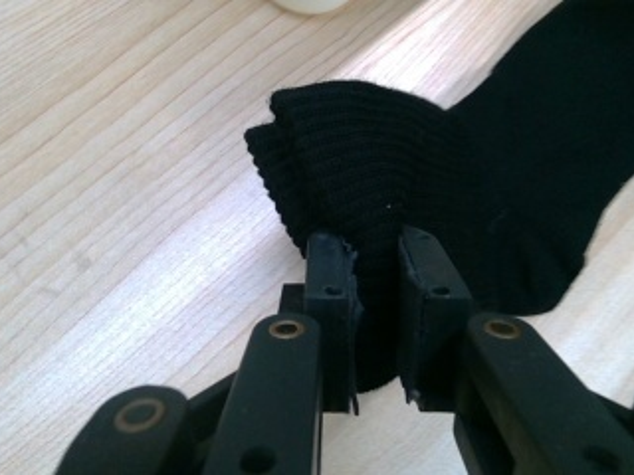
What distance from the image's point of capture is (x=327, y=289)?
0.081 meters

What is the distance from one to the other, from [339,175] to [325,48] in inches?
4.61

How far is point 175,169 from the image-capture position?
18.1 centimetres

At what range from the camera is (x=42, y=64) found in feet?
0.601

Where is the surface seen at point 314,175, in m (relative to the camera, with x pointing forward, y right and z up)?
(0.100, -0.001, 0.014)

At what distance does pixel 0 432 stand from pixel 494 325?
179 mm

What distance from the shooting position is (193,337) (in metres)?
0.170

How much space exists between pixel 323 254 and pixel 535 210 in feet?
0.442

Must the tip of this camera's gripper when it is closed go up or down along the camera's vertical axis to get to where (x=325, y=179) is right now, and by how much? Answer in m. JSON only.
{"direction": "up", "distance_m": 0.021}

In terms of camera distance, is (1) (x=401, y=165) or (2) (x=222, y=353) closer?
(1) (x=401, y=165)

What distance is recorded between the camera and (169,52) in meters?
0.189

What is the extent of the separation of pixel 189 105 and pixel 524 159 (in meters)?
0.150

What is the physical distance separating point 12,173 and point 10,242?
1.12 inches

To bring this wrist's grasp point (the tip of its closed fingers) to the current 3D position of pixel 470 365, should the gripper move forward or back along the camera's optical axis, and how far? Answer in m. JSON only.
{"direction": "back", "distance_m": 0.044}

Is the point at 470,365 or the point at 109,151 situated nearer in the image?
the point at 470,365

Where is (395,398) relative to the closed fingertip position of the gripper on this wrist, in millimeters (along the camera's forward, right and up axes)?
(58, 20, -57)

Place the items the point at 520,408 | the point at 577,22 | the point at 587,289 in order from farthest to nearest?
the point at 577,22 → the point at 587,289 → the point at 520,408

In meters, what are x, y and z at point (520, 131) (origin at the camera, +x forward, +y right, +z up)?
(0.193, 0.092, 0.048)

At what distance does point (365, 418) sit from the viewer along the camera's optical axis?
0.556ft

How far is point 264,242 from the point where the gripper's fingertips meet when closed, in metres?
0.073

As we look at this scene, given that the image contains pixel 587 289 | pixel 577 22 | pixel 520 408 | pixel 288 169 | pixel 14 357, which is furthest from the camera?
pixel 577 22

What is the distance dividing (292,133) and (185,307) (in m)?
0.099

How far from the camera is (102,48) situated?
0.187 m

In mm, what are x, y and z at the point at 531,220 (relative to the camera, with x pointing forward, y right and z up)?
(186, 94, 7)

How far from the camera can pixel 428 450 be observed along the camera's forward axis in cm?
16.9

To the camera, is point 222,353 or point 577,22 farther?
point 577,22

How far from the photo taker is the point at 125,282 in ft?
0.562
